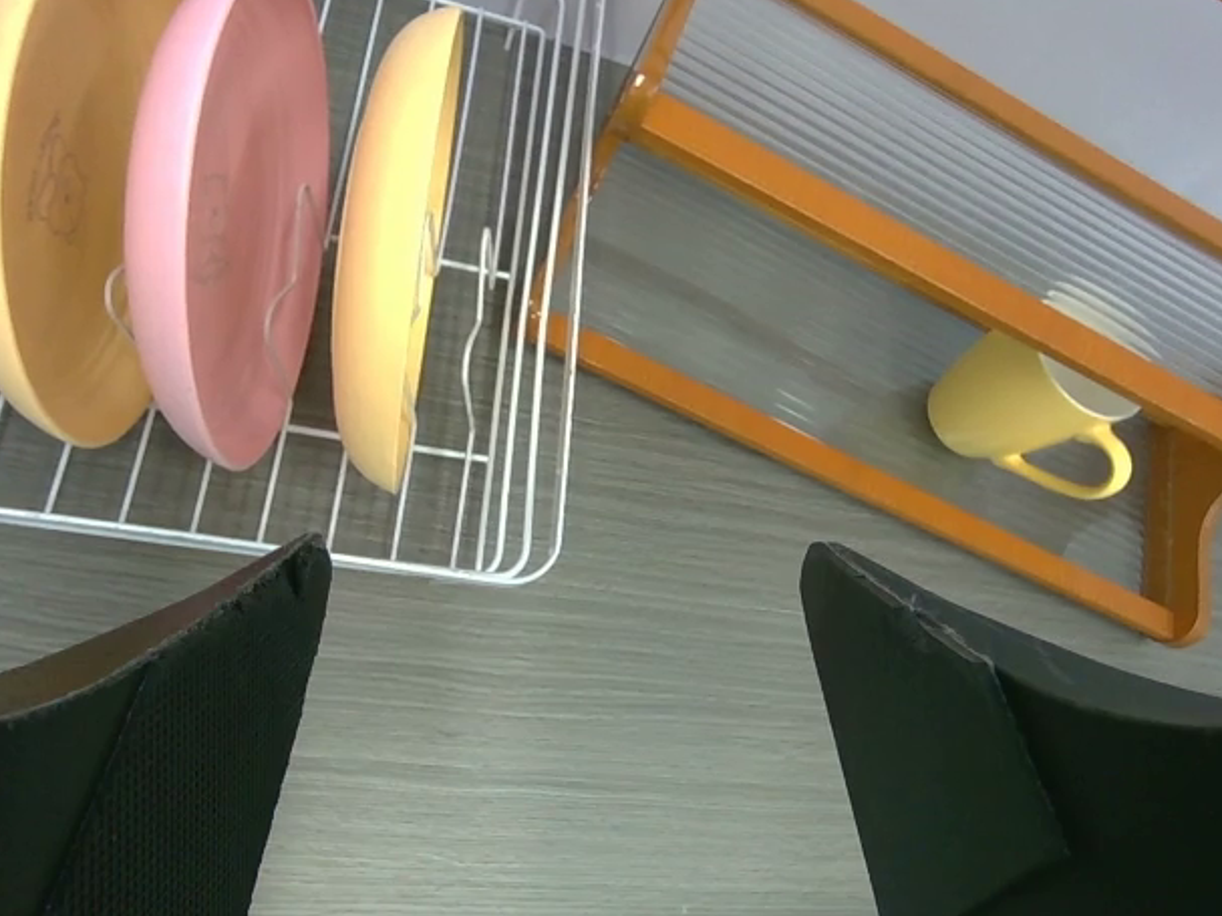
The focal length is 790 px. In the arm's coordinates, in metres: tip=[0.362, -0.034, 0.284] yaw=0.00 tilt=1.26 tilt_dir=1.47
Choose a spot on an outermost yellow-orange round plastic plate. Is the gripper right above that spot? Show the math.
Outermost yellow-orange round plastic plate: at (45, 190)
Spot straight below the gripper: (416, 677)
Error right in the image ≈ -0.159 m
Error up in the image ≈ 0.158 m
Image right, in the arm's axes = (cos(yaw), sin(yaw)) = (cos(0.00), sin(0.00)) = (1.000, 0.000)
Image up, in the arm's axes = (-sin(yaw), cos(yaw)) = (0.000, 1.000)
Move = error right · image right + error up · image up = -0.159 · (1.000, 0.000) + 0.158 · (0.000, 1.000) = (-0.159, 0.158) m
Goal = tip + move = (0.362, -0.034) + (-0.159, 0.158) = (0.203, 0.124) m
Length of the move = √((-0.159)² + 0.158²) = 0.224 m
Lined up (within 0.02 m)? 0.224 ≥ 0.02, so no
